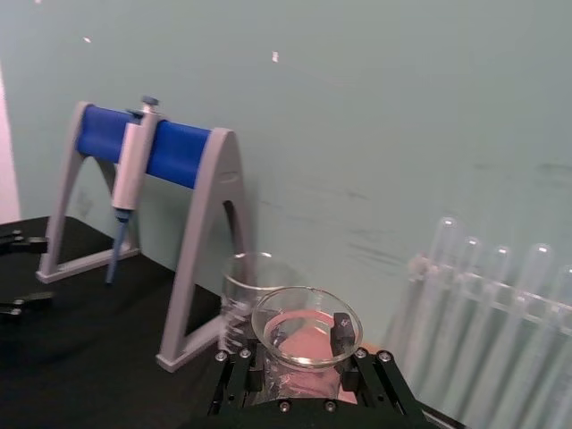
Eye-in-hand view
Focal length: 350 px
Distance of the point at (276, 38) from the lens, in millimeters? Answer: Around 422 millimeters.
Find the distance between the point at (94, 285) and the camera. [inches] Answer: Close to 21.7 inches.
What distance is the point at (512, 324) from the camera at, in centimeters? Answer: Somewhere near 33.4 centimeters.
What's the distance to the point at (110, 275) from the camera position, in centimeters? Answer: 44.3 centimeters.
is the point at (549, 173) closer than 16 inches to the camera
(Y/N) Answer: Y
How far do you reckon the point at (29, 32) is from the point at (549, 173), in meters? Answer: 0.968 meters
